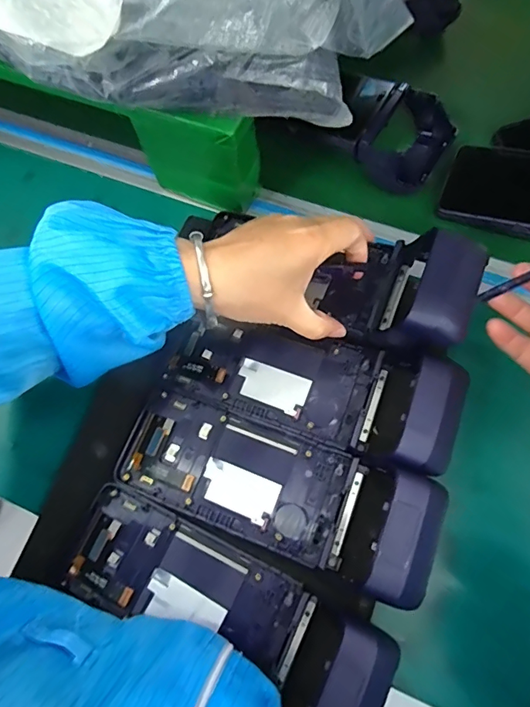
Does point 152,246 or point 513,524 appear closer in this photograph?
point 152,246

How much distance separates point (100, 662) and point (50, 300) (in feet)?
0.64

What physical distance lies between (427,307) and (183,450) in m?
0.20

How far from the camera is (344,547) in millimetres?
329

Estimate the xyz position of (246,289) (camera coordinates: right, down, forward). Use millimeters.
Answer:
(-12, -41, 299)

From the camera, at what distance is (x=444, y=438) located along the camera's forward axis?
0.997 feet

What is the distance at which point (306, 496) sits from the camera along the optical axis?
335mm

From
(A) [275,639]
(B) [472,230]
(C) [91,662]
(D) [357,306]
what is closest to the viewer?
(C) [91,662]

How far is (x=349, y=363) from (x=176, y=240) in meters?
0.16

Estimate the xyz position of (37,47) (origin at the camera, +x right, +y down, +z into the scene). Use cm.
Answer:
(-13.5, -18.2, 27.8)

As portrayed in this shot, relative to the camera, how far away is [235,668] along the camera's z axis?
0.25 metres

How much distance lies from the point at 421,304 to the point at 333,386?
3.77 inches

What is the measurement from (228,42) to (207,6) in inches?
0.91

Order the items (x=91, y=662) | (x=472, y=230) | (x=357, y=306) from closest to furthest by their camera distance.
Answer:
(x=91, y=662) → (x=357, y=306) → (x=472, y=230)

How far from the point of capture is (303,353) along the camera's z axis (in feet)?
1.22

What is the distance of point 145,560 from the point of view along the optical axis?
12.98 inches

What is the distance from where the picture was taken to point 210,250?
299 mm

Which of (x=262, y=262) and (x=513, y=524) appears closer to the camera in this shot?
(x=262, y=262)

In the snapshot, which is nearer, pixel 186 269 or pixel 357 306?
pixel 186 269

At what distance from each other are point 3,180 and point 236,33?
324 mm

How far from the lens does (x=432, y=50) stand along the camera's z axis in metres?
0.50

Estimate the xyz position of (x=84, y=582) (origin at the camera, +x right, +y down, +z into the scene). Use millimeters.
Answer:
(-126, 160, 326)

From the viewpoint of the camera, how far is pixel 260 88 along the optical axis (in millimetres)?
324
